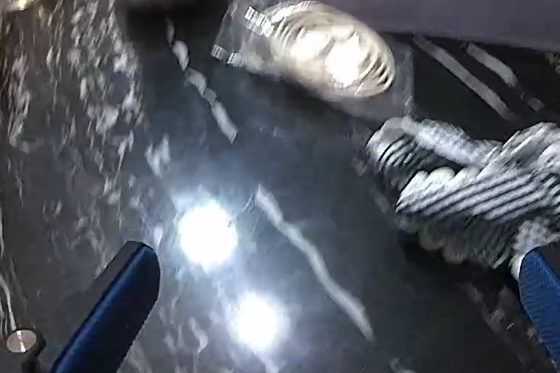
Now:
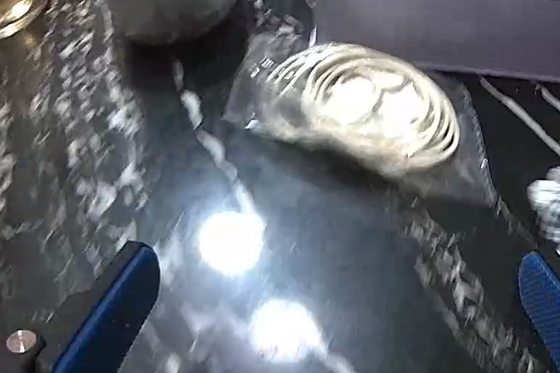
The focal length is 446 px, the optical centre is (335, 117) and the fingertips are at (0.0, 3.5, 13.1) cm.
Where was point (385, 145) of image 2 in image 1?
[330, 76]
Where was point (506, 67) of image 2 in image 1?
[442, 29]
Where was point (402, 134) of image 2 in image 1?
[347, 70]
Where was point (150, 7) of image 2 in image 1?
out of view
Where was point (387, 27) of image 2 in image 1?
out of view
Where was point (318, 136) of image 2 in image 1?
[281, 68]
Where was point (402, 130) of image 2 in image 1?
[347, 67]
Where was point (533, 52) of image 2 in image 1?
[465, 16]
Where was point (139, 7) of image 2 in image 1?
out of view
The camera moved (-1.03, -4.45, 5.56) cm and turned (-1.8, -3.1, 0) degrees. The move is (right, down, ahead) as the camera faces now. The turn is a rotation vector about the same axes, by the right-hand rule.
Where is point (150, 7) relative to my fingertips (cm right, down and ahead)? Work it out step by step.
Match in image 1: out of view, so can't triangulate
Depth by eye ≈ 21.8 cm
Right of the camera ≈ -9.9 cm
Down from the camera ≈ -5.9 cm
From the fingertips = (right, down, depth) - fingertips = (-9.9, -5.9, 21.8) - (0.0, 3.5, 13.1) = (-9.9, -9.4, 8.7) cm
Would the fingertips close on that exact spot? no
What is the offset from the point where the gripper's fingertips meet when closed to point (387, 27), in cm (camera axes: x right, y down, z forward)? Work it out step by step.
Match in image 1: out of view, so can't triangulate
Depth by eye ≈ 23.2 cm
Right of the camera ≈ 2.8 cm
Down from the camera ≈ -4.8 cm
From the fingertips = (right, down, depth) - fingertips = (2.8, -4.8, 23.2) - (0.0, 3.5, 13.1) = (2.8, -8.3, 10.1) cm
Would the fingertips close on that exact spot? no
